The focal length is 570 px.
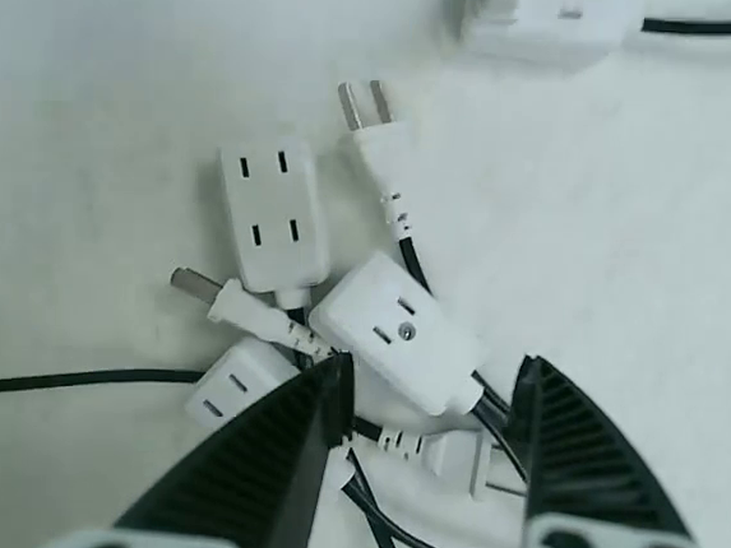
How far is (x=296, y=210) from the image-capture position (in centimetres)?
18.4

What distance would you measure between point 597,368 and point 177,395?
0.480 ft

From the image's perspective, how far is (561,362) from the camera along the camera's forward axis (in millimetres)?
197

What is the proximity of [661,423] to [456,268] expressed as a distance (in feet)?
0.298

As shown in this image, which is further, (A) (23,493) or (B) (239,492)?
(A) (23,493)

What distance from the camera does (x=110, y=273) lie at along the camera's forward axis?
20.2cm

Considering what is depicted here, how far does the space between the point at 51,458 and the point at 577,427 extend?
185 millimetres

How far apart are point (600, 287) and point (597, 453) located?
0.117m

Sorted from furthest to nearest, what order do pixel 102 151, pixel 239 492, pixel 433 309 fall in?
pixel 102 151
pixel 433 309
pixel 239 492

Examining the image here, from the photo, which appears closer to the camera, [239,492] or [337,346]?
[239,492]

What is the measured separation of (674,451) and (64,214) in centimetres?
22.6

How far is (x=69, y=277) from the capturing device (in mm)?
203

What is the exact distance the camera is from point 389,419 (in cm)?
20.1

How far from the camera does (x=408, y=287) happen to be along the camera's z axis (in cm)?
17.6

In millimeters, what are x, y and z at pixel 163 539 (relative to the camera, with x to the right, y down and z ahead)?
(-26, 34, 75)

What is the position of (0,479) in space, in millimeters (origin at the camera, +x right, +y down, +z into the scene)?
(-128, 72, 206)

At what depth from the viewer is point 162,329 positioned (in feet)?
0.663

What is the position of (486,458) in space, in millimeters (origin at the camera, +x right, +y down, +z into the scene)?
(43, 65, 200)

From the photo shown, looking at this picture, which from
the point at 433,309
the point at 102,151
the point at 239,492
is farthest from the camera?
the point at 102,151

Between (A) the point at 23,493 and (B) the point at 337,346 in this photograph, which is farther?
(A) the point at 23,493

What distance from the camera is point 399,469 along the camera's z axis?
0.660 ft

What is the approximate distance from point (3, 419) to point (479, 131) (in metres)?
0.192

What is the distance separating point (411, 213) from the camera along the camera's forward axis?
197 mm
